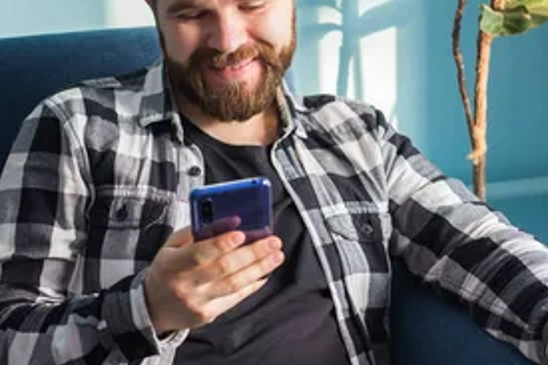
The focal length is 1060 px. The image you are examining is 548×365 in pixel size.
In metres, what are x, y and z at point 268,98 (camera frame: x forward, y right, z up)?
(1.38, -0.01, 0.11)

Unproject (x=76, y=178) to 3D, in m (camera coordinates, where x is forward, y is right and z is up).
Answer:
(1.32, -0.24, 0.01)

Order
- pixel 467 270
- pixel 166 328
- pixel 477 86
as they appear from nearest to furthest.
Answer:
pixel 166 328
pixel 467 270
pixel 477 86

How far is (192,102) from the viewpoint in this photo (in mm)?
1381

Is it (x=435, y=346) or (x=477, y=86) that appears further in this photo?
(x=477, y=86)

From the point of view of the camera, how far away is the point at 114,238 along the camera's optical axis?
4.33ft

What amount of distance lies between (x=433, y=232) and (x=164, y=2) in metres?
0.46

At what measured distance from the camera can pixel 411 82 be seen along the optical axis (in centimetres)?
191

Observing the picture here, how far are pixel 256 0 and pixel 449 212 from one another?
38 centimetres

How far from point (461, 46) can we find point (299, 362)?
0.83 meters

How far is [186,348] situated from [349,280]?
23 centimetres

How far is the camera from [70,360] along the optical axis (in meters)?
1.15

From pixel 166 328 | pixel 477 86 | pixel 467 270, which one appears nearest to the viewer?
pixel 166 328

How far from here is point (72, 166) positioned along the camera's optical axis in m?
1.32

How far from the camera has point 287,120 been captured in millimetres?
1435

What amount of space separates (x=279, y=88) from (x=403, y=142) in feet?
0.65

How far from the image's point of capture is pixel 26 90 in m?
1.46

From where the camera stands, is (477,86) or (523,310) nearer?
(523,310)

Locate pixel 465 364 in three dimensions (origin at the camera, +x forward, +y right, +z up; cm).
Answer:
(127, 23, -22)

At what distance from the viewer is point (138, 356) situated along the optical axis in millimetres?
1124

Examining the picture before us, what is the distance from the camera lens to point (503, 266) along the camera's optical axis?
4.25 ft

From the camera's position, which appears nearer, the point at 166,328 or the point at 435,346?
the point at 166,328

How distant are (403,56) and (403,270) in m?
0.55
